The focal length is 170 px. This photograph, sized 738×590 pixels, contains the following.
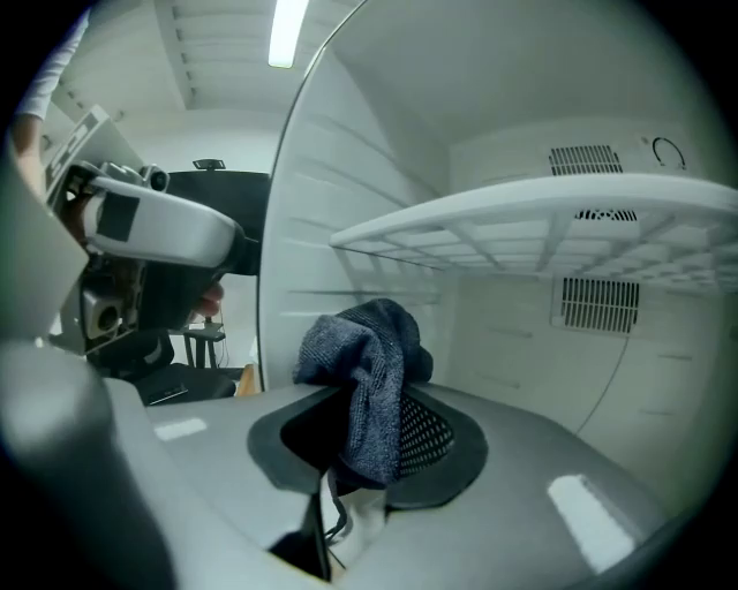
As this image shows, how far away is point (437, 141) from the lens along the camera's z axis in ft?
0.595

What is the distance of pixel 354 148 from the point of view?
4.20 inches

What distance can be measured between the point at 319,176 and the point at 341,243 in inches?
1.79

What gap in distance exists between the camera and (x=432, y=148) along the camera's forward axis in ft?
0.574

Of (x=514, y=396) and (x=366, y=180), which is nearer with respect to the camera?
(x=366, y=180)

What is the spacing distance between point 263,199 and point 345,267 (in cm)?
132.9

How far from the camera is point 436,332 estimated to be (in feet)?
0.668

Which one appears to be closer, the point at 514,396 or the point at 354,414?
the point at 354,414

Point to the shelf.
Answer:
(542, 224)

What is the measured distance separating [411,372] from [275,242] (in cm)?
10.6

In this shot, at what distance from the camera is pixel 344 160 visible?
0.103 metres

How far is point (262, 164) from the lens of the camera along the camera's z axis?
4.129ft

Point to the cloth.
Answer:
(371, 346)

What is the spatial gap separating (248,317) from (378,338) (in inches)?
61.84

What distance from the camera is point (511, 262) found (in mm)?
121

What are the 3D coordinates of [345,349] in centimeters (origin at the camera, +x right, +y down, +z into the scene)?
(-1.5, 3.1, 9.0)

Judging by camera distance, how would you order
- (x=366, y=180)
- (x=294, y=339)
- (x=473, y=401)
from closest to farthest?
(x=473, y=401) → (x=294, y=339) → (x=366, y=180)

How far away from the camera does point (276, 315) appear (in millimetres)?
85

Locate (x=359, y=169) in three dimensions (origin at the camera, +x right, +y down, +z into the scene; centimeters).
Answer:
(-1.0, -8.9, 11.2)
